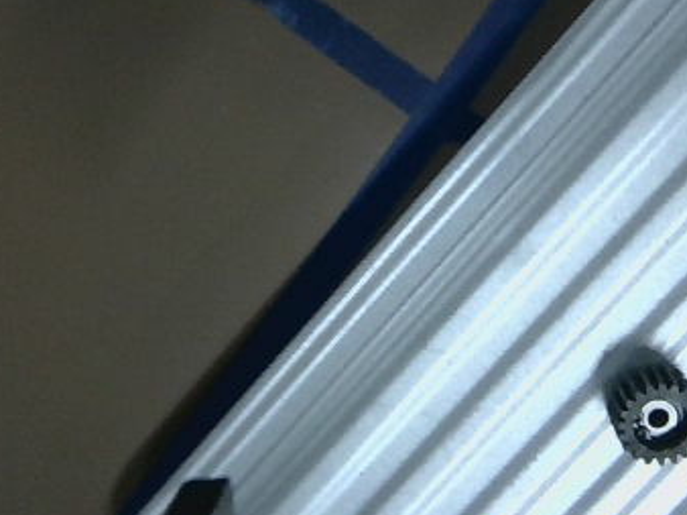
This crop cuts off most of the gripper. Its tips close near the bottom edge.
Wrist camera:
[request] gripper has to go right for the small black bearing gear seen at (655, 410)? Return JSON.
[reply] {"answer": true}
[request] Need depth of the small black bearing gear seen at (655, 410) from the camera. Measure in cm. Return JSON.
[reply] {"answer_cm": 23.2}
